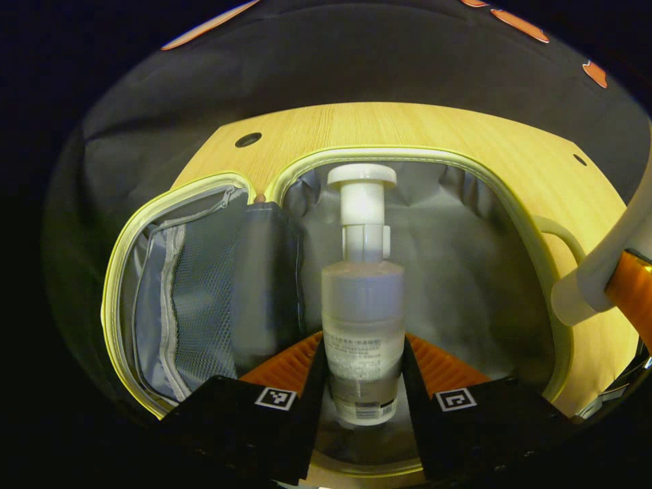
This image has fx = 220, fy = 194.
Q: what is distance of the spot at pixel (365, 320) to the camera
In cm, please.
A: Estimated at 9.5cm.
Q: Do you think the tabletop at (407, 125) or the spot at pixel (416, 398) is closer to the camera?
A: The spot at pixel (416, 398) is closer.
Q: Judge whether the pump bottle at (363, 319) lies more than 6cm away from the camera.
A: Yes
Q: I'd like the distance from the camera to the spot at pixel (501, 367). In cm, please.
A: 11.2cm or so.
Q: Depth order question: does the spot at pixel (516, 119) come after the spot at pixel (437, 326) going away from the camera?
A: Yes
Q: How far does the camera sit from the spot at pixel (296, 377) in cm?
A: About 8.6cm.
Q: Where along the depth axis is the spot at pixel (210, 343), counting from the camera in cm?
A: Roughly 15.0cm from the viewpoint.
